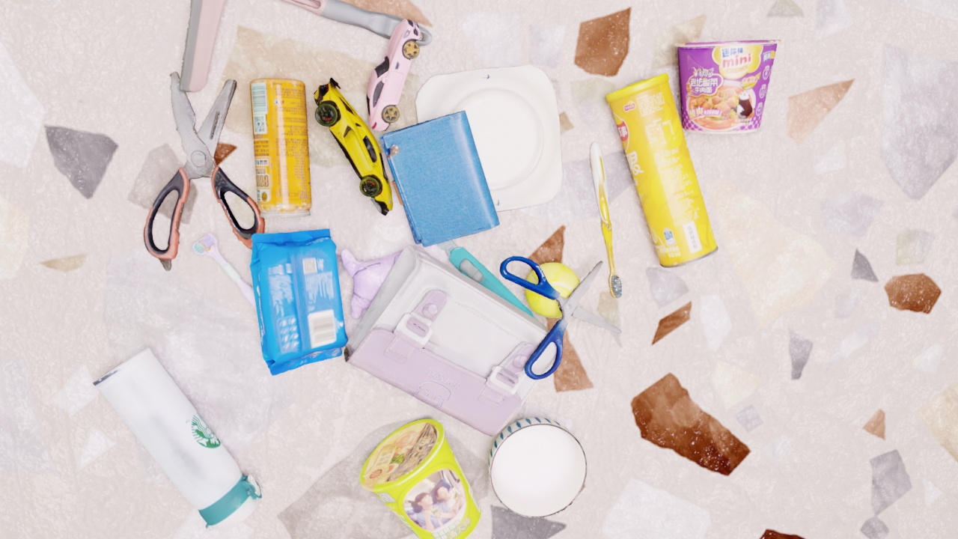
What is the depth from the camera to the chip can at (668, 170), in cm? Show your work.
Edges: (636, 82), (692, 260)
True size parallel to the image plane ≈ 21.5 cm
Size in pixels = √((692 - 636)² + (260 - 82)²) = 187 px
Focal length ≈ 690 px
Distance = focal length × true size / size in pixels = 690 × 21.5 / 187 = 79.3 cm
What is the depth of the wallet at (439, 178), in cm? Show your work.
Edges: (421, 122), (457, 238)
True size parallel to the image plane ≈ 13.3 cm
Size in pixels = √((457 - 421)² + (238 - 122)²) = 121 px
Distance = focal length × true size / size in pixels = 690 × 13.3 / 121 = 75.8 cm
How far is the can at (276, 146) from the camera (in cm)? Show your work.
Edges: (277, 78), (285, 215)
True size parallel to the image plane ≈ 14.8 cm
Size in pixels = √((285 - 277)² + (215 - 78)²) = 137 px
Distance = focal length × true size / size in pixels = 690 × 14.8 / 137 = 74.5 cm
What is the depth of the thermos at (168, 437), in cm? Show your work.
Edges: (120, 363), (245, 519)
True size parallel to the image plane ≈ 22.6 cm
Size in pixels = √((245 - 120)² + (519 - 363)²) = 200 px
Distance = focal length × true size / size in pixels = 690 × 22.6 / 200 = 78.0 cm
